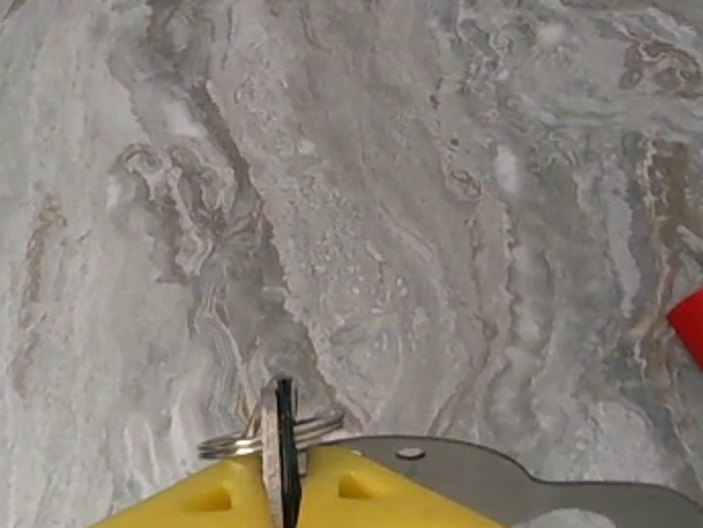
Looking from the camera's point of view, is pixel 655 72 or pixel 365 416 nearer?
pixel 365 416

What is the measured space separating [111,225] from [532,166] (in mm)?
238

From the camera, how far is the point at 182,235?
1.426ft

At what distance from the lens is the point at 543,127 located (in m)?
0.46

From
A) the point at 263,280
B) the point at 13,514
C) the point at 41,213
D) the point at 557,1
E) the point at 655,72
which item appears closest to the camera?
the point at 13,514

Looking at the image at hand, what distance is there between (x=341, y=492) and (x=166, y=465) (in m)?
0.30

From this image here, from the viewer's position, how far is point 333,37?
509 mm

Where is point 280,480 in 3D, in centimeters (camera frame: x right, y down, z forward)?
(-0.8, 2.2, 8.5)

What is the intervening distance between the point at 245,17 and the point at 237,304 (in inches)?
8.63

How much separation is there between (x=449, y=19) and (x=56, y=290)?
0.30 meters

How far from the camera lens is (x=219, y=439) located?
1.230 ft

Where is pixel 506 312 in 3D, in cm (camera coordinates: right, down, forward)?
(7.5, 2.3, 40.2)

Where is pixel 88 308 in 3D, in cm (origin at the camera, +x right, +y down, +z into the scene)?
(-13.9, 2.4, 41.4)

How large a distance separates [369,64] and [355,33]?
30mm

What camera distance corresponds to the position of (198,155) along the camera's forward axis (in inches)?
18.26

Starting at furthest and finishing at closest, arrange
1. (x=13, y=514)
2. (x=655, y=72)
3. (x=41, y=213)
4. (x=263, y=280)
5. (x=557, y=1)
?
1. (x=557, y=1)
2. (x=655, y=72)
3. (x=41, y=213)
4. (x=263, y=280)
5. (x=13, y=514)

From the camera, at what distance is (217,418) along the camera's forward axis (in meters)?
0.38

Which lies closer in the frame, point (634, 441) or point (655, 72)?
point (634, 441)

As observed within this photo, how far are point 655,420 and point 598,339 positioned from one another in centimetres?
4.3

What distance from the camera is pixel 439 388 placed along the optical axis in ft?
1.26

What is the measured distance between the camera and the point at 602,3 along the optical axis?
51.1cm

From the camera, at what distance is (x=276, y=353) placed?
0.40 meters

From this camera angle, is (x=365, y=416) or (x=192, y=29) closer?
(x=365, y=416)
